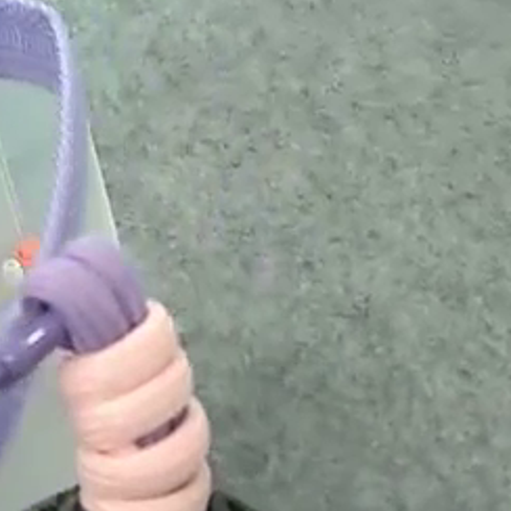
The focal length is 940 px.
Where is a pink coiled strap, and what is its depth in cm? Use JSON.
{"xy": [132, 417], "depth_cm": 10.9}
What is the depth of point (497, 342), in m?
0.399
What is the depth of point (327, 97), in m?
0.426
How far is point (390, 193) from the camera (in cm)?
41.5
